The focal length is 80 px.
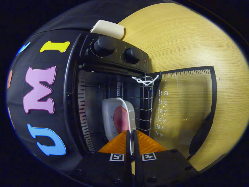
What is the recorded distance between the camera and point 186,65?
14.2 cm

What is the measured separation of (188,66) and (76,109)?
0.750 ft

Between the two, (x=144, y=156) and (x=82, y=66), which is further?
(x=82, y=66)

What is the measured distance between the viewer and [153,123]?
0.209 metres

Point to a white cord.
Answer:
(144, 80)

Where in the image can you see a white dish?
(112, 116)

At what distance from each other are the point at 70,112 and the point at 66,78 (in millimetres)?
53

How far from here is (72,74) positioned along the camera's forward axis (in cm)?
9.7

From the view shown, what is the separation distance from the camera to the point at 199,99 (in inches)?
4.83

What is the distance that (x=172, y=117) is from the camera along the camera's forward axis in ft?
0.554

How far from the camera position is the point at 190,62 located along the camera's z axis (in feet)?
0.435

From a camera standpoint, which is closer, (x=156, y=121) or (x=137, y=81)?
(x=137, y=81)

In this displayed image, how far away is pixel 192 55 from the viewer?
12.4 centimetres

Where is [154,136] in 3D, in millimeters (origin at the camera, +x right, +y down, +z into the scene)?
(84, 139, 201)

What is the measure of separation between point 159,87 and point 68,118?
0.202 meters

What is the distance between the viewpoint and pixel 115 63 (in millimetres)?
134

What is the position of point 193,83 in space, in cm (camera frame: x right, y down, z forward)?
(14.1, -2.7, 13.3)

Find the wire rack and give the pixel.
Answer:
(143, 104)

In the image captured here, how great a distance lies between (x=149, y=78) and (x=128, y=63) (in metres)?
0.057

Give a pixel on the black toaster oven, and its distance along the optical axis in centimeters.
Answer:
(72,86), 9.7 centimeters

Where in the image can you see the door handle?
(200, 132)

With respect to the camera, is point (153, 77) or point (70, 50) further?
point (153, 77)

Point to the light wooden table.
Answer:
(184, 38)
